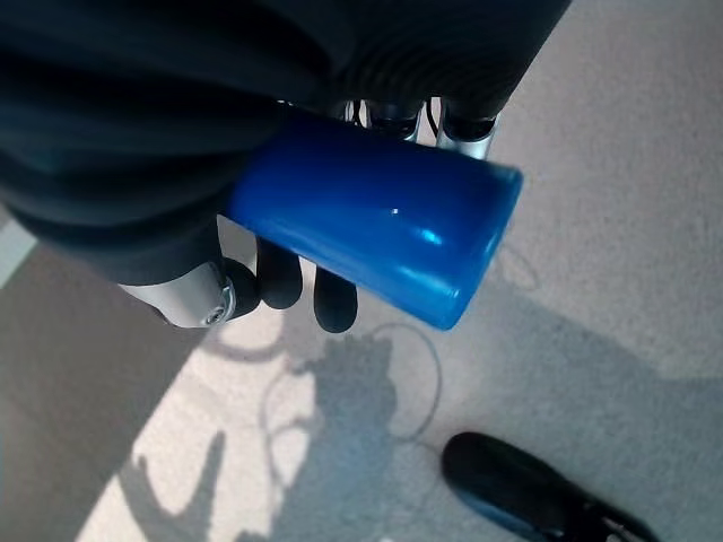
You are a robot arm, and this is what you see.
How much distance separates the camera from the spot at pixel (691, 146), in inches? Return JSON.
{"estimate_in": 18.1}
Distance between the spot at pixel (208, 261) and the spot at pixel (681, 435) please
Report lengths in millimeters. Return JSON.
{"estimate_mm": 506}
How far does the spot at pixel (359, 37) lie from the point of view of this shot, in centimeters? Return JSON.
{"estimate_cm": 6.5}
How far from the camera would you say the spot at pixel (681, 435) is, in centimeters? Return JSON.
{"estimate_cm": 37.1}
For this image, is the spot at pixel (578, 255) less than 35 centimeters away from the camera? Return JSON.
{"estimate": false}
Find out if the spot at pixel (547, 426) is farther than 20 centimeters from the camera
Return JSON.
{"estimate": true}
